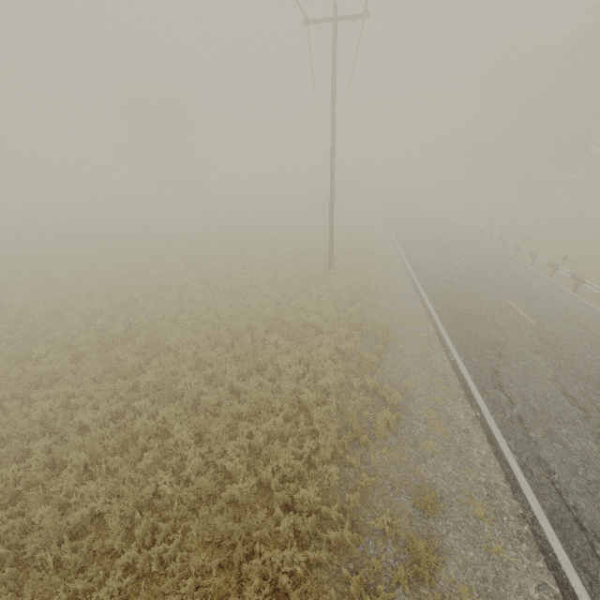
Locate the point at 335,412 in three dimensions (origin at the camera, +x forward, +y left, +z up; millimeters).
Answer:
(8477, -993, -3165)

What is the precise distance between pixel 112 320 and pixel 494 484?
1472 centimetres

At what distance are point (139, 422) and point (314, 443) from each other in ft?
14.6

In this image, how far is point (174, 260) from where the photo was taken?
20.5 meters

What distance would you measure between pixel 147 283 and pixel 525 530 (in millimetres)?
17031

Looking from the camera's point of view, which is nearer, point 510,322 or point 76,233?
point 510,322

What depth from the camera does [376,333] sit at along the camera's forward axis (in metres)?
11.8

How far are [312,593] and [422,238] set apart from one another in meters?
23.7

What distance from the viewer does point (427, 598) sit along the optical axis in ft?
15.7

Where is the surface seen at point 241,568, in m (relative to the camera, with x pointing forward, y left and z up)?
(5.19, 1.01, -4.64)

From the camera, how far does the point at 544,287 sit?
15.4 m

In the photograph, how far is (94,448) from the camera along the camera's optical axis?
23.7ft

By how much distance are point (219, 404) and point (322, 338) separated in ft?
14.8

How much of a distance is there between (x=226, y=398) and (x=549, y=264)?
18554 mm

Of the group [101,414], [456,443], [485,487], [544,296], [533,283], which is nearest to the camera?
[485,487]

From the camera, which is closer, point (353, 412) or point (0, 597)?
point (0, 597)

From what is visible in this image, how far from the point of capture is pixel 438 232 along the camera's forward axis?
85.7ft

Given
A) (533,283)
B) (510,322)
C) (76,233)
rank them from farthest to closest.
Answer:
(76,233)
(533,283)
(510,322)

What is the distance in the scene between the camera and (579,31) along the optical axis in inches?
998

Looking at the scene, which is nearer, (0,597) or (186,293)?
(0,597)
